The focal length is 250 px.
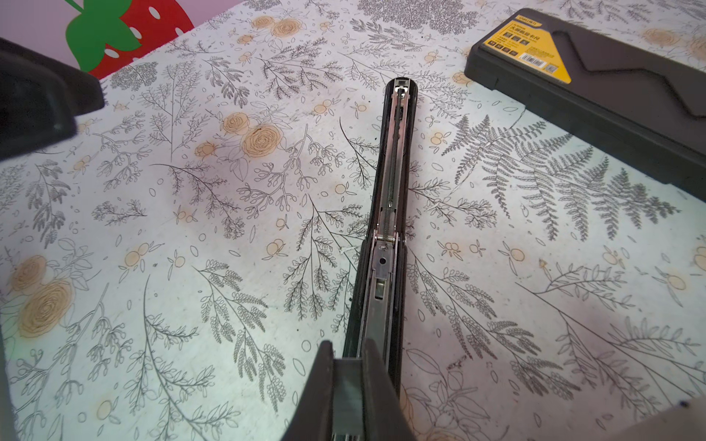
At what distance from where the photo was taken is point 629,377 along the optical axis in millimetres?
133

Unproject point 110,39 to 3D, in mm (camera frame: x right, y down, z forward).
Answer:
(-334, -228, 344)

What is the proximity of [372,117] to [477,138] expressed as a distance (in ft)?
0.313

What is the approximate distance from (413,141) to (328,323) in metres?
0.158

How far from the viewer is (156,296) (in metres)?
0.181

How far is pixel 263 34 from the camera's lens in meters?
0.323

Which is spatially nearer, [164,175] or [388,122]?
[388,122]

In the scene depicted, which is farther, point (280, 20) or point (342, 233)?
point (280, 20)

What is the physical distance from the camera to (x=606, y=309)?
14.8 centimetres

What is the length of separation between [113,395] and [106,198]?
0.159 m

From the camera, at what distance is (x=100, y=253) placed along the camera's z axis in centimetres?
20.1

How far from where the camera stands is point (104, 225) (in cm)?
21.3

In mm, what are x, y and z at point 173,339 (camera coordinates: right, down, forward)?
(-118, 79, 166)

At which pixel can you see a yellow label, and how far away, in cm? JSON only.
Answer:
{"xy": [527, 49], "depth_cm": 21.9}

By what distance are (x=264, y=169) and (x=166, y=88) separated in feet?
0.615

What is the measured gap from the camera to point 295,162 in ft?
0.732

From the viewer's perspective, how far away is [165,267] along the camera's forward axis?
0.190m
